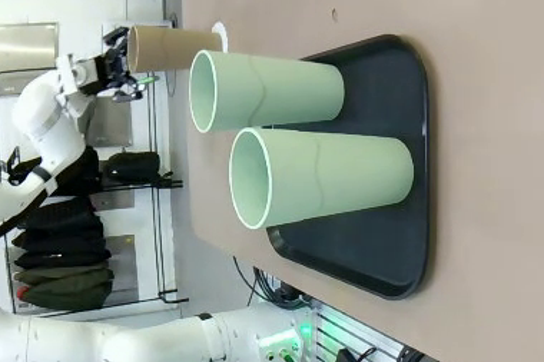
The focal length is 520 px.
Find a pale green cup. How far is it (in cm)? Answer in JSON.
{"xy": [289, 176], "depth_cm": 41.0}
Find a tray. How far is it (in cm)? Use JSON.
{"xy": [371, 248], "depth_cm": 55.5}
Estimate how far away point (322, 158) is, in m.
0.426
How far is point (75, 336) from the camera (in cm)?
89.7
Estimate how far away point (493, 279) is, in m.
0.399
